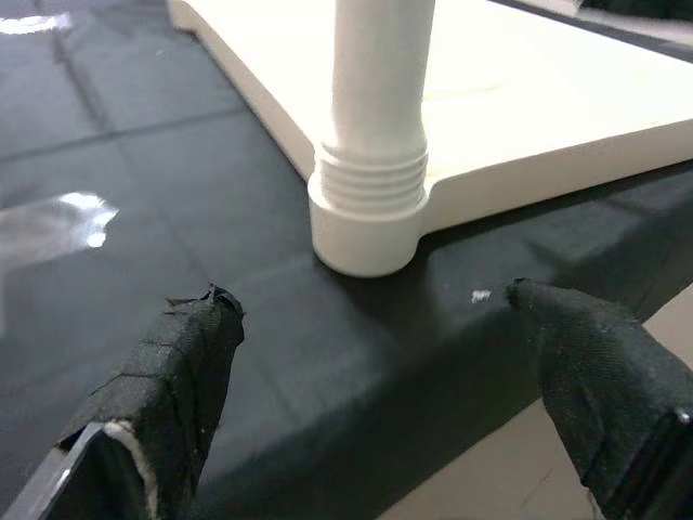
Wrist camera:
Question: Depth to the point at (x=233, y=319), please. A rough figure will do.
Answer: 10 centimetres

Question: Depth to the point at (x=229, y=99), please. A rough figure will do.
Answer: 37 centimetres

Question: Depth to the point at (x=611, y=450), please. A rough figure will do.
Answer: 7 centimetres

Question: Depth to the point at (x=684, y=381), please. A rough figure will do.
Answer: 6 centimetres

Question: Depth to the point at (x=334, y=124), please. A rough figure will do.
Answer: 18 centimetres

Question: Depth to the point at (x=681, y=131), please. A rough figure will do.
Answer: 28 centimetres

